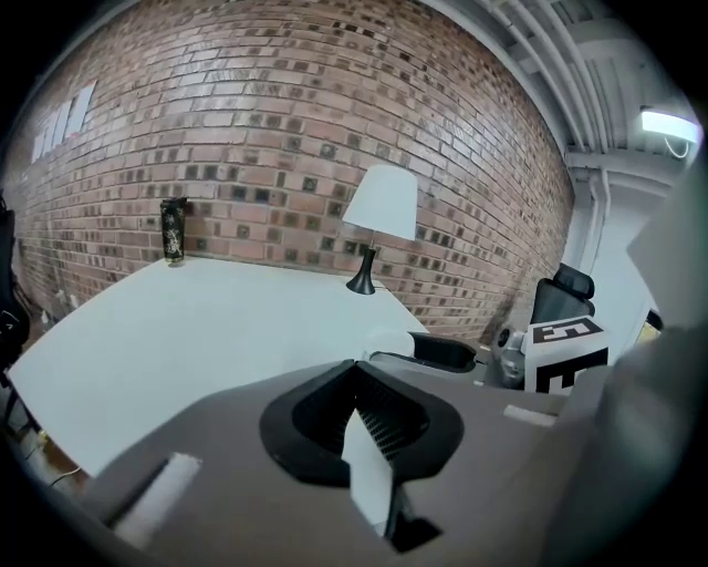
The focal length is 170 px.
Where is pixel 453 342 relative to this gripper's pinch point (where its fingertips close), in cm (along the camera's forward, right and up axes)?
(5.3, 10.2, -1.5)

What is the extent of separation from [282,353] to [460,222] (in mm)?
849

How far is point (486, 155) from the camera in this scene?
0.58 m

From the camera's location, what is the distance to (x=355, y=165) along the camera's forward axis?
0.49 meters

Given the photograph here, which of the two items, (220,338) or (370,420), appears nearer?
(370,420)

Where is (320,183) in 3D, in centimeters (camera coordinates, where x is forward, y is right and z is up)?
(48.9, -10.8, 31.8)

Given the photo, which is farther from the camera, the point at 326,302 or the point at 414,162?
the point at 414,162

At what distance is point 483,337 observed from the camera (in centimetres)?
116.6

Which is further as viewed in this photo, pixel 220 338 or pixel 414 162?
pixel 414 162

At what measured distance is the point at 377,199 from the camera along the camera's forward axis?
0.38 meters

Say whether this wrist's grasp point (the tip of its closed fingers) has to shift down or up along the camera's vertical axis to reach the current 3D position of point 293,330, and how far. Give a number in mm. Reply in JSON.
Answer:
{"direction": "down", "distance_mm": 38}

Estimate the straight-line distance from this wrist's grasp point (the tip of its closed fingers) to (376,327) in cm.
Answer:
26.5

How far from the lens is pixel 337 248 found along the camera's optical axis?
0.59m

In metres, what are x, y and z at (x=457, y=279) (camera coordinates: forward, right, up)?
(0.806, 0.552, 0.009)

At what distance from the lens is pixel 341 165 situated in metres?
0.48

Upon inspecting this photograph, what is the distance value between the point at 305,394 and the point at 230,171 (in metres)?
0.64

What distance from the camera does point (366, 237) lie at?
1.966ft

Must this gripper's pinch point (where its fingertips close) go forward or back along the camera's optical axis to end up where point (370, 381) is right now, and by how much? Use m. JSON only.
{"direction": "back", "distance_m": 0.023}

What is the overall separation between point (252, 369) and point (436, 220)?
2.514 feet

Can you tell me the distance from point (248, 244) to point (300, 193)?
0.796ft

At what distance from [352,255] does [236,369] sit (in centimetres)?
50.3

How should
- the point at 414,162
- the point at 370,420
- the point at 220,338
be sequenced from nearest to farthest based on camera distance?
the point at 370,420, the point at 220,338, the point at 414,162

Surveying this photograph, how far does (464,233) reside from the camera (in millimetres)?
707

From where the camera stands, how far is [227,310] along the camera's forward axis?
284 mm

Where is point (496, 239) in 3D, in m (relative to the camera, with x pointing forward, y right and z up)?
(0.789, 0.834, 0.244)

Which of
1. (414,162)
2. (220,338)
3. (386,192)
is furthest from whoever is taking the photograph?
(414,162)

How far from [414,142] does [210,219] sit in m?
0.77
